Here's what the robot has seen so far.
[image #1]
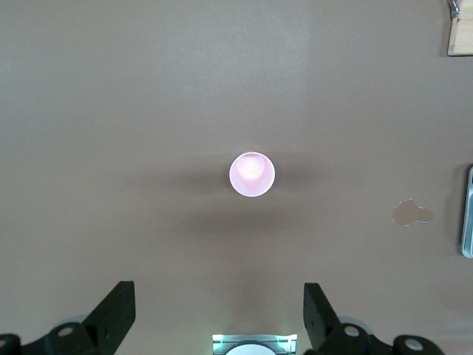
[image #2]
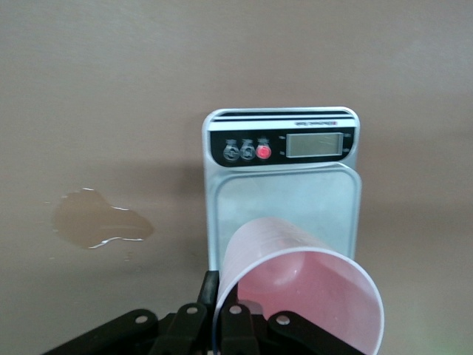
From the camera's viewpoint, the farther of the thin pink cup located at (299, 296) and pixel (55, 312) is pixel (55, 312).
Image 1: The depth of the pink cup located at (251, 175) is 22.1 inches.
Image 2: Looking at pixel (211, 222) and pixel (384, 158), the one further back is pixel (384, 158).
